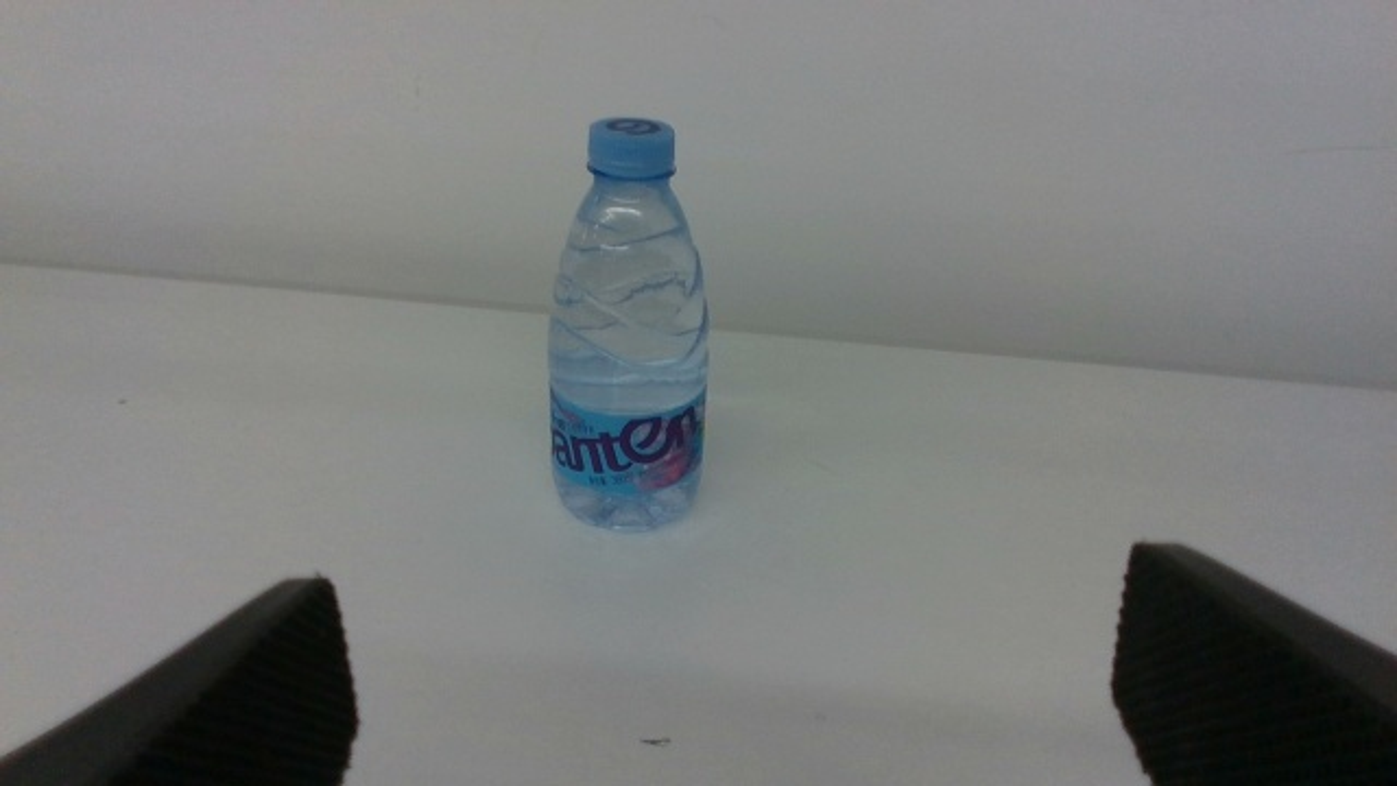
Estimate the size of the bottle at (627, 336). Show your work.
Real size ~ 16.2 cm
Opposite edges: (627, 118), (627, 529)
Size in pixels = 529 - 118 = 411 px
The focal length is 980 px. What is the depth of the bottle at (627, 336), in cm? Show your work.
Depth = focal length * real size / size in pixels = 980 * 16.2 / 411 = 38.6 cm
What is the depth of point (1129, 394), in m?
0.56
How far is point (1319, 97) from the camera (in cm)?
54.5
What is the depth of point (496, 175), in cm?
60.1
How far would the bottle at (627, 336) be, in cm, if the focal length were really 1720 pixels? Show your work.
Depth = focal length * real size / size in pixels = 1720 * 16.2 / 411 = 67.8 cm
